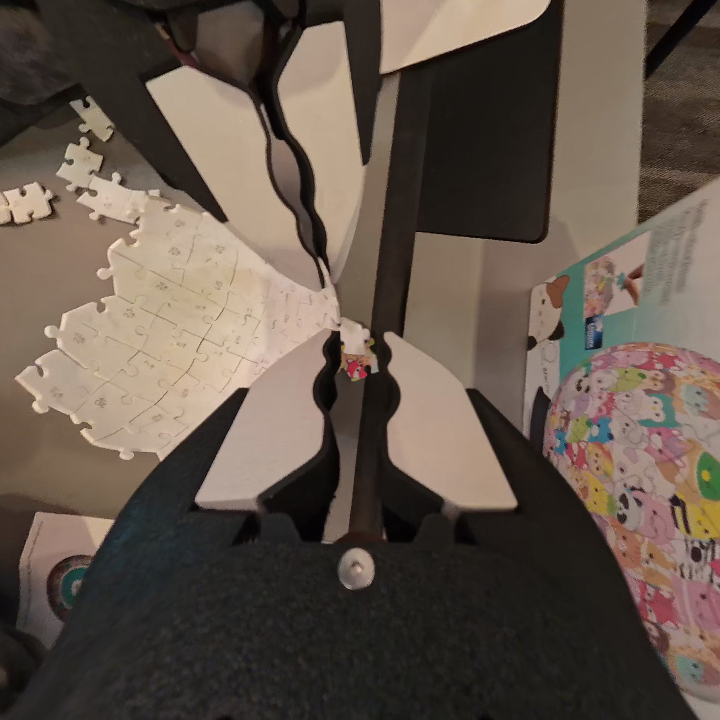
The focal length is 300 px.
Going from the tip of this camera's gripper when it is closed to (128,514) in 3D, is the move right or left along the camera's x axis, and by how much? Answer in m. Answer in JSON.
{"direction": "left", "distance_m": 0.045}

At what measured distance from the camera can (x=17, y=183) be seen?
0.744 feet

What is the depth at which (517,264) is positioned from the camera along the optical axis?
217 mm

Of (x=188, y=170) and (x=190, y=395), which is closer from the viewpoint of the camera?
(x=188, y=170)

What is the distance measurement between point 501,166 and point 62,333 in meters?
0.289

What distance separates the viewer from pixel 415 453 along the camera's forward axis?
73 millimetres

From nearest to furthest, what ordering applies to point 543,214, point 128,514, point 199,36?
point 128,514 → point 199,36 → point 543,214

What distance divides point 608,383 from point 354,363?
137 mm

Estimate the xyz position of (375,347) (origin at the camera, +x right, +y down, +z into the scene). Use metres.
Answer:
(0.011, -0.009, 0.213)

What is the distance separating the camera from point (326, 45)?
0.096 meters

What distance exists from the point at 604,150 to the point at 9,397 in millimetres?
465

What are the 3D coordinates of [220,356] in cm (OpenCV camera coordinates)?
(-9.4, -0.2, 20.4)

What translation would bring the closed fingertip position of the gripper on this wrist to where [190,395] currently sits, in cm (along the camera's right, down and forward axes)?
(-10.5, 3.3, 4.6)

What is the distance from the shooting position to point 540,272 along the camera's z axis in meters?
0.216

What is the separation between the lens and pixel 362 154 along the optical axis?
120 mm

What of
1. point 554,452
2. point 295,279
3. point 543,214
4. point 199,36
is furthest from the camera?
point 543,214

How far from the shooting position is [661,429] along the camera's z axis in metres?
0.110

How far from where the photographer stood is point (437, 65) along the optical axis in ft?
0.757

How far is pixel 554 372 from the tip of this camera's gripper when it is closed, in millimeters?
121

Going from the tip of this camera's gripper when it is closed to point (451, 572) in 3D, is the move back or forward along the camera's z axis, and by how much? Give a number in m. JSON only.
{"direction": "back", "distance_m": 0.094}

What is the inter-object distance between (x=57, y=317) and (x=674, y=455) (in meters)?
0.352

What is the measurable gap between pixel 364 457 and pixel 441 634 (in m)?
0.167

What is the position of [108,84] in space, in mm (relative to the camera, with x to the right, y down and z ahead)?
(-69, -75, 82)

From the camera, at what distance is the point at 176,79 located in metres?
0.087

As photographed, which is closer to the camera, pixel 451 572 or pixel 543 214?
pixel 451 572

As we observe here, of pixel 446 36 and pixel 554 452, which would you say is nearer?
pixel 554 452

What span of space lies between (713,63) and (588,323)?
1.563 meters
